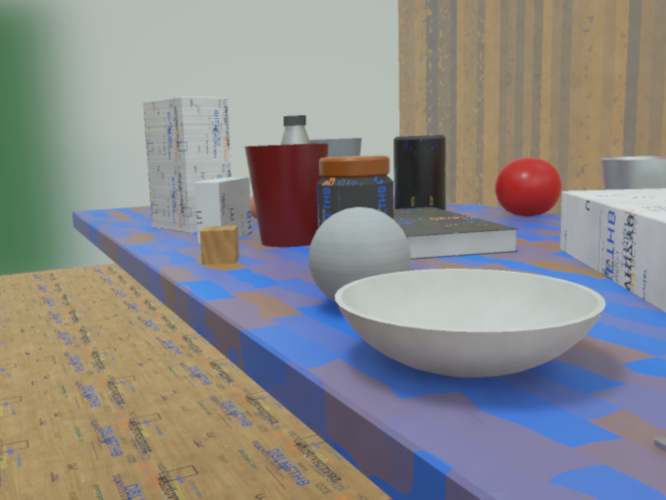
Please determine whether the box seen at (224,203) is closer to the camera than the ball seen at (357,249).
A) No B) Yes

A

Please determine whether the bowl seen at (470,310) is closer to the camera than the spot at (170,487).
A) Yes B) No

A

Please determine whether the spot at (562,281) is closer to the camera than the spot at (160,102).
A) Yes B) No

A

Please determine whether the spot at (434,152) is closer to the camera than the spot at (243,356).
A) No B) Yes

A

Find the real distance, not the image one, between the bowl seen at (470,310) and the spot at (243,356).
A) 138mm B) 72mm C) 38mm

A

camera to the spot at (404,184) distance pls
A) 1844mm B) 931mm

B

